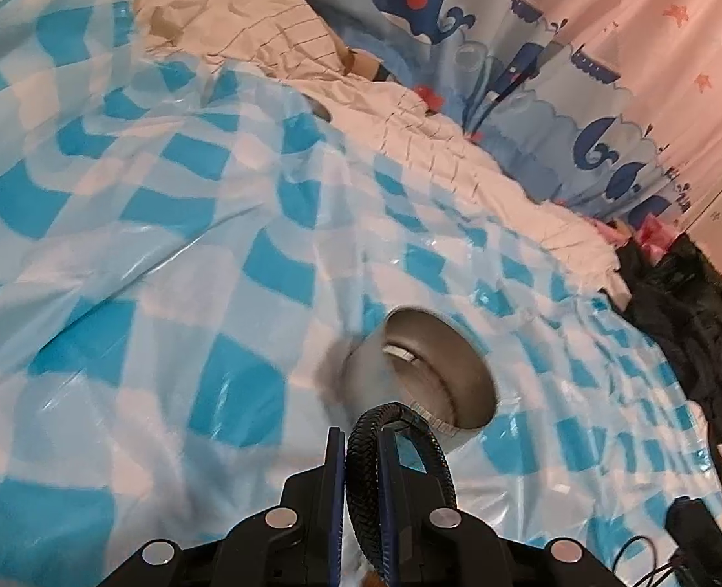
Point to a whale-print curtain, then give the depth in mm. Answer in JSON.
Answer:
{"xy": [488, 35], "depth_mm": 873}

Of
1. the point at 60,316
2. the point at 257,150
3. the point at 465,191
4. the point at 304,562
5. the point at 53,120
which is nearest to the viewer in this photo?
the point at 304,562

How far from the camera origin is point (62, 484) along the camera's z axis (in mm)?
119

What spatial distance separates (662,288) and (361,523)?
1.18m

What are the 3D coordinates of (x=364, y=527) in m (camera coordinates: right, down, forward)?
(0.001, 0.069, 0.104)

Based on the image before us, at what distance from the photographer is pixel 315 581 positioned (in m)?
0.06

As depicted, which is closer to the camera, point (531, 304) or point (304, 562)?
point (304, 562)

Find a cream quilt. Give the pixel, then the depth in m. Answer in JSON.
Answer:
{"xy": [242, 16], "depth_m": 0.655}

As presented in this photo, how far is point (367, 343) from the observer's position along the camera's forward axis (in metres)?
0.24

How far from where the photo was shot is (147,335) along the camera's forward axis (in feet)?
0.62

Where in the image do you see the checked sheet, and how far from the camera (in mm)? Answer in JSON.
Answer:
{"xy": [100, 281], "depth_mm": 171}

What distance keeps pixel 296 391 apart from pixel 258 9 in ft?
2.85

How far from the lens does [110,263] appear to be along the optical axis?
0.18 m

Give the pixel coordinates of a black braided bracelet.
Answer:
(368, 505)

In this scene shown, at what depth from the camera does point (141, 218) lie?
7.92 inches

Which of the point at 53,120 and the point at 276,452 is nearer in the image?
the point at 276,452

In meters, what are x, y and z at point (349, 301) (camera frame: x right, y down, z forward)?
(-0.009, 0.006, 0.309)

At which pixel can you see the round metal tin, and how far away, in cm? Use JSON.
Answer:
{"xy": [433, 375], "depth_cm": 29.8}

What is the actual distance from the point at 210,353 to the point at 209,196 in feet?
0.39

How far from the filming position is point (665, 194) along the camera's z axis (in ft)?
4.02

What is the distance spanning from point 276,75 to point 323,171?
0.45 m

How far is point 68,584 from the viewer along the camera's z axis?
0.286ft
